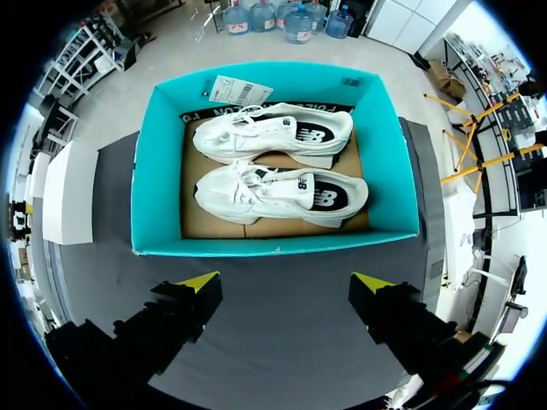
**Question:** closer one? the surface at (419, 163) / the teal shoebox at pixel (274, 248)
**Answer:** The teal shoebox at pixel (274, 248) is in front.

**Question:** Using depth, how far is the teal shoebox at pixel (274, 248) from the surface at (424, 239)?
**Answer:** Straight line: 16 inches.

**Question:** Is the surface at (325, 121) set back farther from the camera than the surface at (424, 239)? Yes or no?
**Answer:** No

